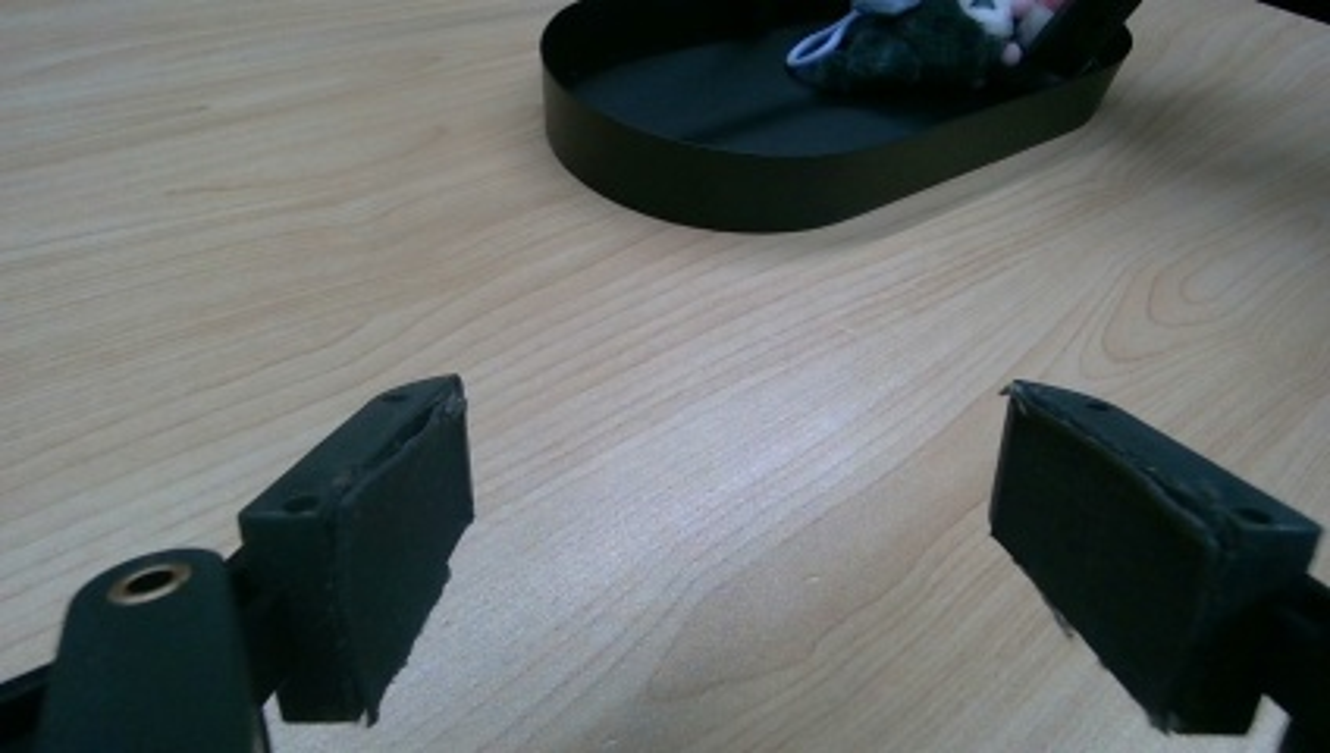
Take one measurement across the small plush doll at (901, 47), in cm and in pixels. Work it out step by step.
Real size ≈ 9.9 cm
Opposite edges: (798, 47), (1017, 47)
Size in the image = 1017 - 798 = 219 px
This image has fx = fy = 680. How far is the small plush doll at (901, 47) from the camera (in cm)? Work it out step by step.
Depth = focal length * real size / size in the image = 680 * 9.9 / 219 = 30.7 cm
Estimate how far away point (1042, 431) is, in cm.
8.4
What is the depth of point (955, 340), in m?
0.211
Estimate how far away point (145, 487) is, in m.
0.158
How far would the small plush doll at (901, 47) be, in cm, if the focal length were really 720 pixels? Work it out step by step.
Depth = focal length * real size / size in the image = 720 * 9.9 / 219 = 32.5 cm
